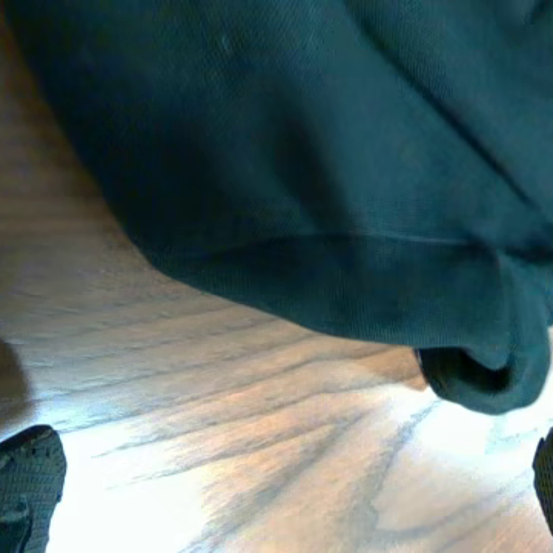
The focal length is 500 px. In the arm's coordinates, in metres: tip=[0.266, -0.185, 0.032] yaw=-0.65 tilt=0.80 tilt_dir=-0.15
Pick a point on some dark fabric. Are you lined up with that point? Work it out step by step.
Dark fabric: pixel (366, 158)
Where the gripper would land, going straight down: (182, 393)
Gap right in the image ≈ 0.056 m
Gap up in the image ≈ 0.064 m
Image right, in the arm's axes = (cos(yaw), sin(yaw)) = (cos(-0.65), sin(-0.65)) = (0.796, -0.605)
Image up, in the arm's axes = (-sin(yaw), cos(yaw)) = (0.605, 0.796)
Move = gap right × image right + gap up × image up = 0.056 × (0.796, -0.605) + 0.064 × (0.605, 0.796) = (0.083, 0.017) m
Goal = tip + move = (0.266, -0.185) + (0.083, 0.017) = (0.349, -0.168) m
Distance to move = √(0.083² + 0.017²) = 0.085 m
Lined up (within 0.02 m)? 0.085 ≥ 0.02, so no
